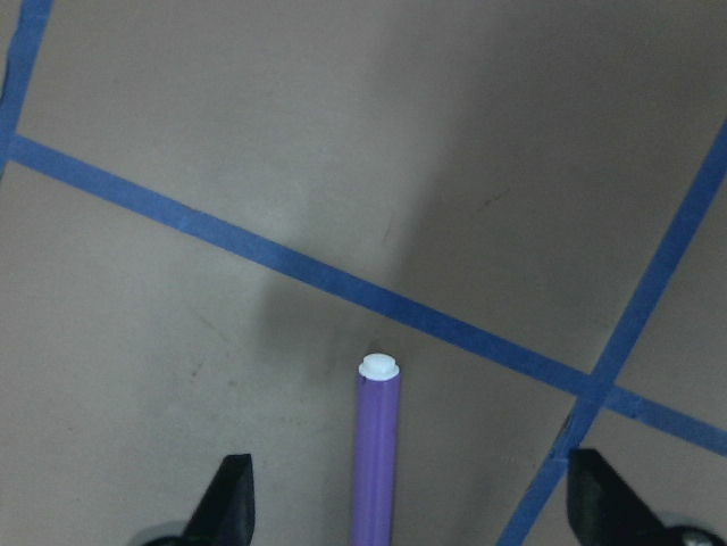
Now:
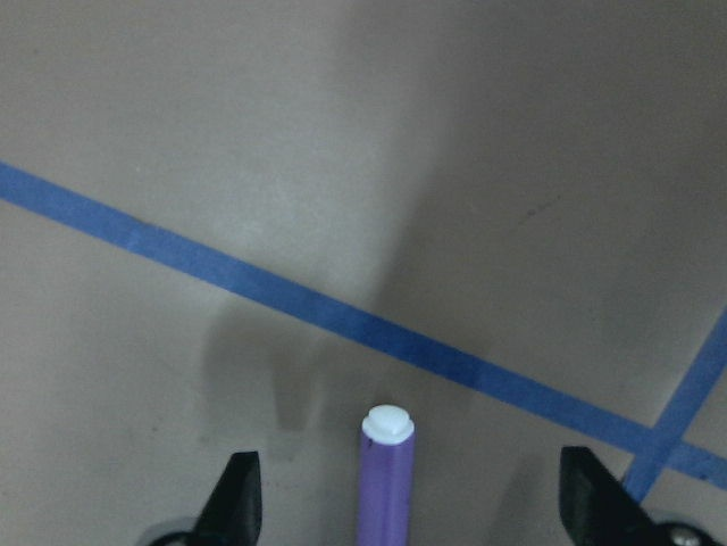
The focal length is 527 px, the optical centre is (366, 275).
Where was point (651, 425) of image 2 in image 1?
[589, 372]
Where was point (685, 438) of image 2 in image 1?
[617, 383]
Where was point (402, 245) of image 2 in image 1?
[390, 226]
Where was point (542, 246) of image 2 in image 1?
[497, 227]
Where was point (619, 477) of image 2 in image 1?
[565, 416]
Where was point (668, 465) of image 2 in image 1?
[604, 406]
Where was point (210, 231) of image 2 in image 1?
[242, 216]
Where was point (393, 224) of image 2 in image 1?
[383, 210]
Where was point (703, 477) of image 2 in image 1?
[634, 416]
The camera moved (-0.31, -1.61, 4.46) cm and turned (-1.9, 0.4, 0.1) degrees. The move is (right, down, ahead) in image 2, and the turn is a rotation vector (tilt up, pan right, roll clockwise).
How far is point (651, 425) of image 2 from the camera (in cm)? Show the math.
Match in image 1: (589, 372)
Lens distortion: small
Without the rotation = (589, 372) rotated by (1.9, -0.4, -0.1) degrees = (584, 353)
Parallax in y = 353 − 425 = -72 px
Pixels from centre = 353 − 275 = 78 px
Depth = (focal length × move down − pixels from centre × move ahead) / parallax = (527 × (-1.61) − 78 × 4.46) / (-72) = (-848.47 − 347.88) / (-72) = -1196.35 / (-72) = 16.6 cm
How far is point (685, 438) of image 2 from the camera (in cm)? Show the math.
Match in image 1: (617, 383)
Lens distortion: small
Without the rotation = (617, 383) rotated by (1.9, -0.4, -0.1) degrees = (611, 364)
Parallax in x = 611 − 685 = -74 px
Pixels from centre = 611 − 366 = 245 px
Depth = (focal length × move right − pixels from centre × move ahead) / parallax = (527 × (-0.31) − 245 × 4.46) / (-74) = (-163.37 − 1092.7) / (-74) = -1256.07 / (-74) = 17.0 cm
